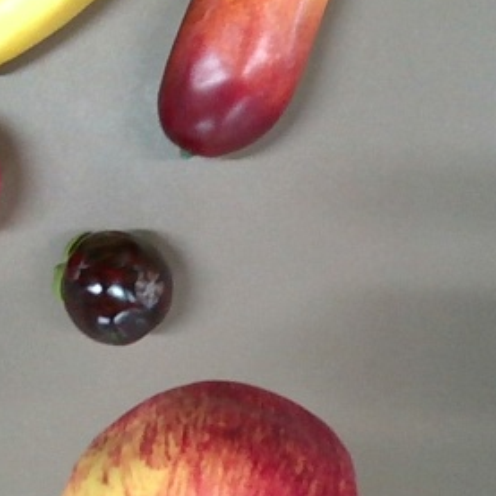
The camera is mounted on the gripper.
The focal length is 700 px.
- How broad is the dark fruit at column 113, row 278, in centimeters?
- 6.2 centimeters
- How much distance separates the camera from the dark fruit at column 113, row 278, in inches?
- The camera is 14.0 inches from the dark fruit at column 113, row 278.
